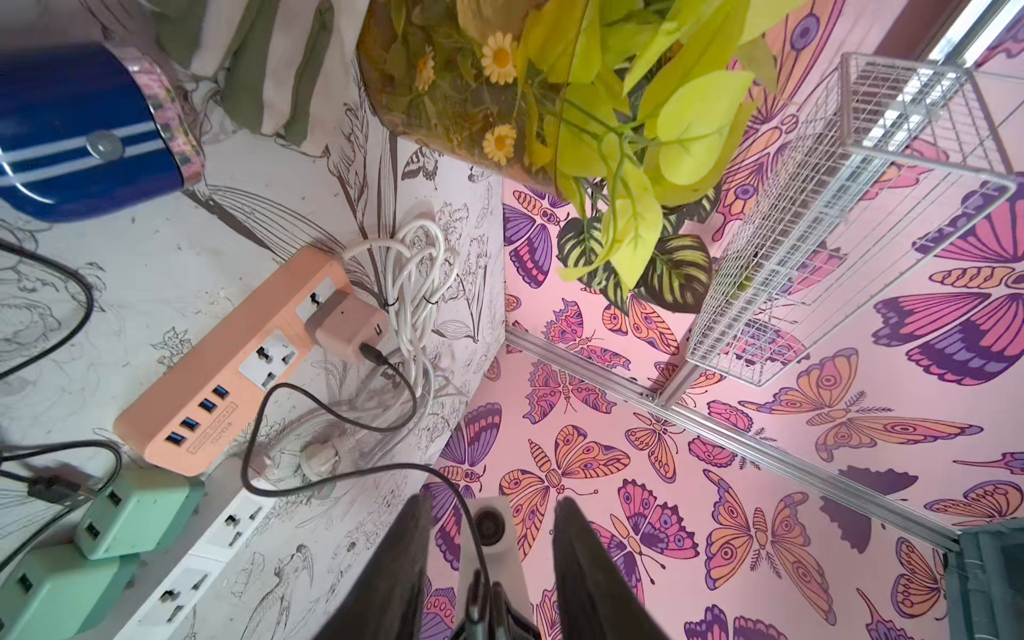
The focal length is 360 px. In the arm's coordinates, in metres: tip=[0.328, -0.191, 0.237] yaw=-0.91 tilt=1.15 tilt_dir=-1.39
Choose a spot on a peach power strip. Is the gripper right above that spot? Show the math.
Peach power strip: pixel (197, 407)
Spot straight below the gripper: (43, 248)
Gap right in the picture ≈ -0.014 m (as if seen from straight overhead; perspective puts the point's pixel right of the landing spot)
Gap up in the picture ≈ -0.095 m
Picture right, in the arm's axes = (cos(yaw), sin(yaw)) = (cos(-0.91), sin(-0.91)) = (0.614, -0.790)
Picture up, in the arm's axes = (-sin(yaw), cos(yaw)) = (0.790, 0.614)
Move = gap right × picture right + gap up × picture up = -0.014 × (0.614, -0.790) + (-0.095) × (0.790, 0.614) = (-0.084, -0.047) m
Goal = tip + move = (0.328, -0.191) + (-0.084, -0.047) = (0.244, -0.238) m
Length of the move = √((-0.084)² + (-0.047)²) = 0.096 m
Lined up (within 0.02 m)? 0.096 ≥ 0.02, so no
